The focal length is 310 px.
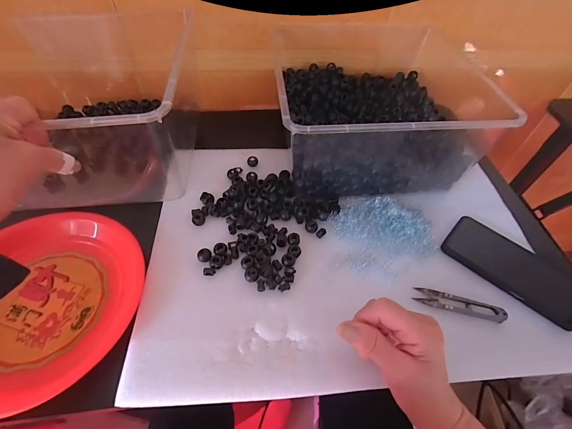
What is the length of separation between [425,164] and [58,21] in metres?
0.61

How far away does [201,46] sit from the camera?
541mm

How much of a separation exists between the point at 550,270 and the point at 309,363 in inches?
13.23

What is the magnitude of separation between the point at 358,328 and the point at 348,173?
0.721ft

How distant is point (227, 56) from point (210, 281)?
1.339ft

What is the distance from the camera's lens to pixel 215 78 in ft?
1.89

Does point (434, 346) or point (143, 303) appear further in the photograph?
point (143, 303)

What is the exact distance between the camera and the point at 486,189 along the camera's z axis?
47.9cm

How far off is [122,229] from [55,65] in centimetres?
36.2

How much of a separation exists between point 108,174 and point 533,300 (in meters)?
0.60

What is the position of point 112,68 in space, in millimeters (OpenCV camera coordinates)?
(-309, -260, 549)

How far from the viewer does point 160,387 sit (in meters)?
0.31

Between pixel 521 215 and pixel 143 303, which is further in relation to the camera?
pixel 521 215

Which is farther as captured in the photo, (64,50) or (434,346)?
(64,50)

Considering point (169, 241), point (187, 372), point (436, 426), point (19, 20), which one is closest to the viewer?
point (436, 426)

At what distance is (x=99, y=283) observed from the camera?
14.91 inches

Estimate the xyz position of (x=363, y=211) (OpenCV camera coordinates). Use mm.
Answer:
(112, -4, 444)

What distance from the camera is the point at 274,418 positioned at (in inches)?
34.54

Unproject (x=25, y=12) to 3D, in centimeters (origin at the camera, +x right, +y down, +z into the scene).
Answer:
(-40.4, -31.4, 47.8)

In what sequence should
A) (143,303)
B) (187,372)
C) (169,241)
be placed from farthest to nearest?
1. (169,241)
2. (143,303)
3. (187,372)

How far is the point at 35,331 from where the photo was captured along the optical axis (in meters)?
0.34

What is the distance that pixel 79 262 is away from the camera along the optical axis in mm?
393

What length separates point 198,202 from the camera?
44.7 cm
